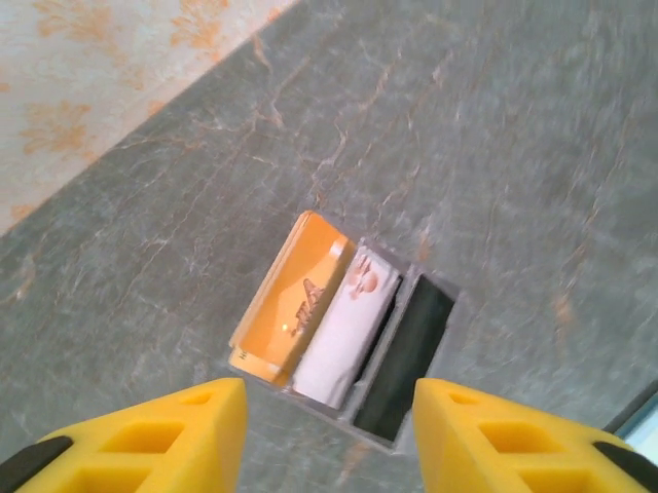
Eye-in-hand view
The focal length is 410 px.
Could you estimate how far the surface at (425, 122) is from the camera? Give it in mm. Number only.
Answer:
324
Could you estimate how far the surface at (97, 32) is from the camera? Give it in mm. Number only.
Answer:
282
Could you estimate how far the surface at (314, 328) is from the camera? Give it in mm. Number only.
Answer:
235
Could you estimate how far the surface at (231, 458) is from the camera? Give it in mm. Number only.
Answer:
82
